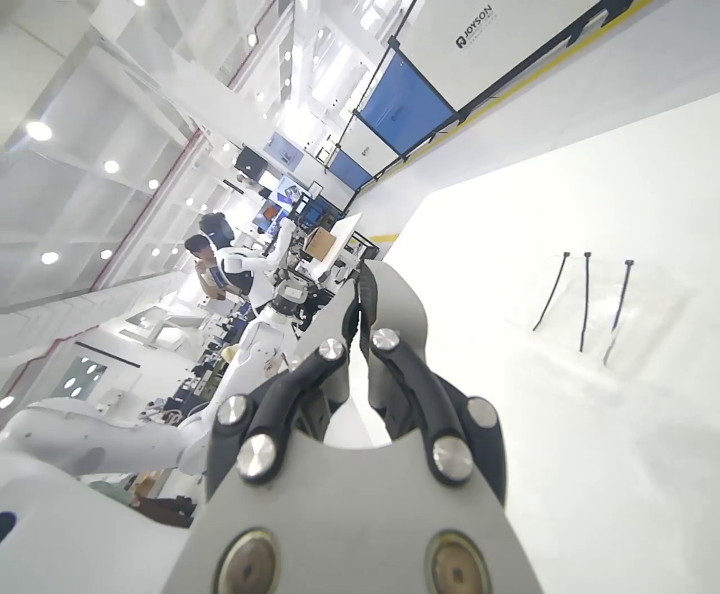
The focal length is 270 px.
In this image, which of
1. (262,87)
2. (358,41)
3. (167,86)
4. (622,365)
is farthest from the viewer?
(262,87)

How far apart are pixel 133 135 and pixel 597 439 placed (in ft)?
19.45

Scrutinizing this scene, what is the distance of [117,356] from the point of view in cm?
462.1

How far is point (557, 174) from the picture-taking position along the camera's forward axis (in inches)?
15.60

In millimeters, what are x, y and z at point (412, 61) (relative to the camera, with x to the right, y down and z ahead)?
(510, -2268, 2559)

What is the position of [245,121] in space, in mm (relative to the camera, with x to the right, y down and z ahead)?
(-2071, -2900, 4475)

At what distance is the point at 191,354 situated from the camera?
5.00 metres

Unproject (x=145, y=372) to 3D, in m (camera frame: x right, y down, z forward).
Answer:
(-4.073, 1.656, 4.706)

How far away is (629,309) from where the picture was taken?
23.5cm

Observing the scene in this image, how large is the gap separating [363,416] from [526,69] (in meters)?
2.97

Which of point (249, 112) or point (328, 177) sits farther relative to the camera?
point (328, 177)

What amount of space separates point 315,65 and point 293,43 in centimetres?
50.5

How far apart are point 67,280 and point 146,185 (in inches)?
81.01

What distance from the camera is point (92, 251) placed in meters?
4.29

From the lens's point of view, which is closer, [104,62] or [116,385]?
[104,62]

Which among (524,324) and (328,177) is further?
(328,177)

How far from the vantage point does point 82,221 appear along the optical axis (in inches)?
154.25

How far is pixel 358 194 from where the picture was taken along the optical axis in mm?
5942

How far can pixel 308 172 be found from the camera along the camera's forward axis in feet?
18.25

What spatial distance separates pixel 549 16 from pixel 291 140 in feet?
15.36

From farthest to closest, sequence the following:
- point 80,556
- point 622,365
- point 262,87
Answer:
point 262,87 > point 80,556 > point 622,365

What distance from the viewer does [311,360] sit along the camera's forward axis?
0.08 meters

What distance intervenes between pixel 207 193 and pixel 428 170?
487.2 centimetres
